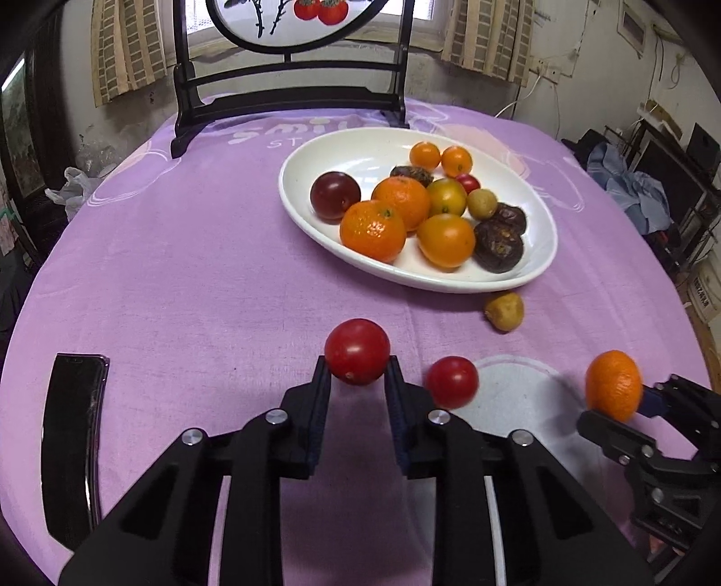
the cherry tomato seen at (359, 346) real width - 0.03 meters
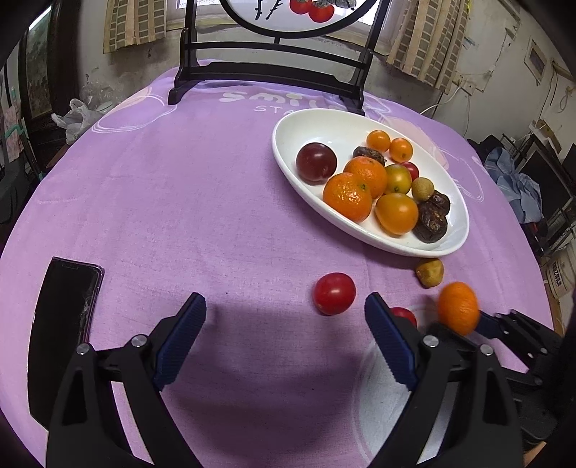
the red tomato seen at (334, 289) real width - 0.03 meters
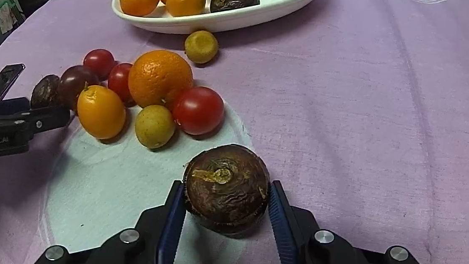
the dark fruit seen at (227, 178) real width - 0.04 meters
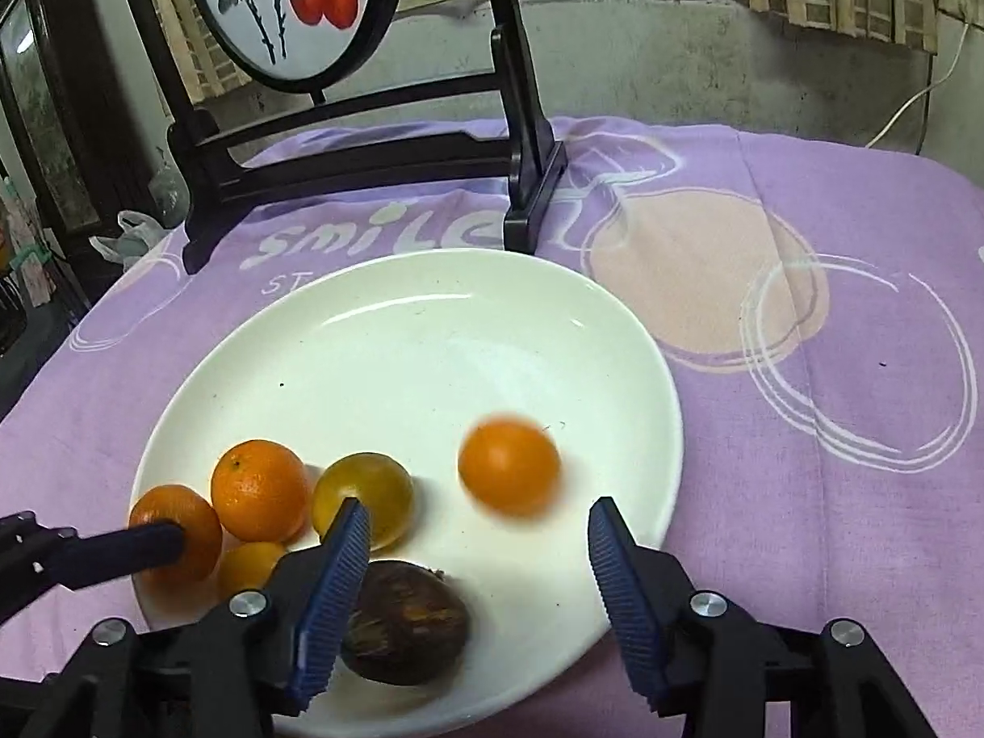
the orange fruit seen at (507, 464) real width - 0.04 meters
